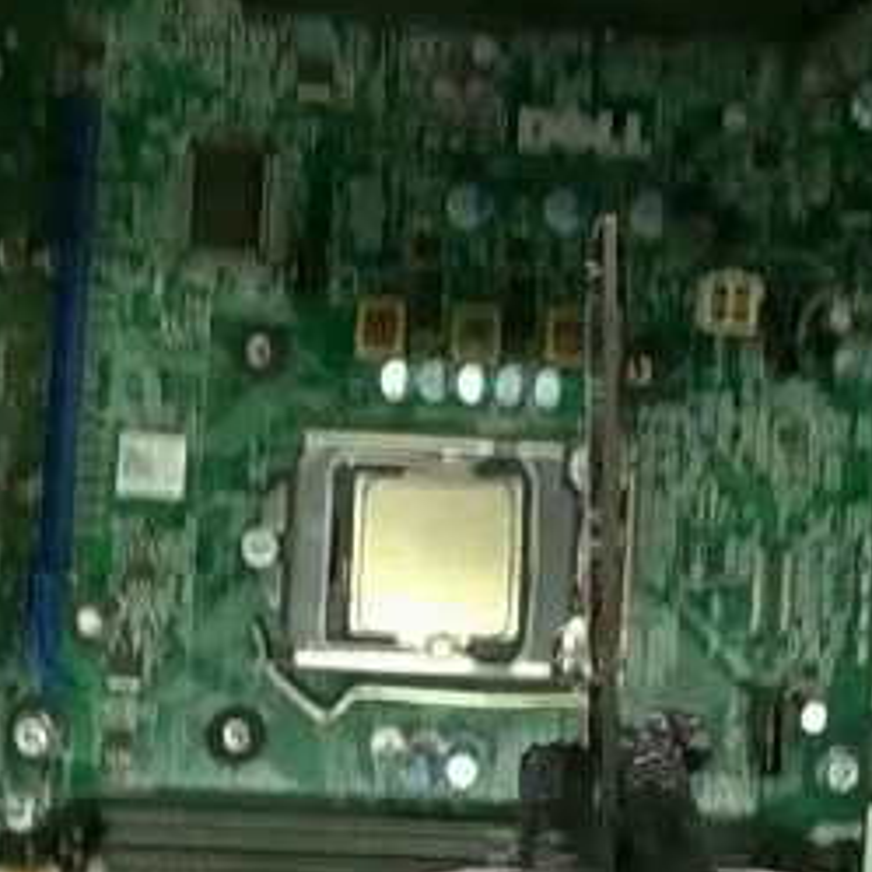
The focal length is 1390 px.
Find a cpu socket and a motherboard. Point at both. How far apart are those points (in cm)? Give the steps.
Cpu socket: at (432, 544), depth ≈ 26.9 cm
Motherboard: at (127, 341), depth ≈ 27.5 cm
Gap across the image ≈ 7.2 cm
Depth gap = 27.5 - 26.9 = 0.6 cm
Distance = sqrt(gap across the image^2 + depth gap^2) = sqrt(7.2^2 + 0.6^2) = 7.2 cm
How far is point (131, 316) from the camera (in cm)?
27.5
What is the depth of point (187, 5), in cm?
27.8
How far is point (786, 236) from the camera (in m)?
0.280
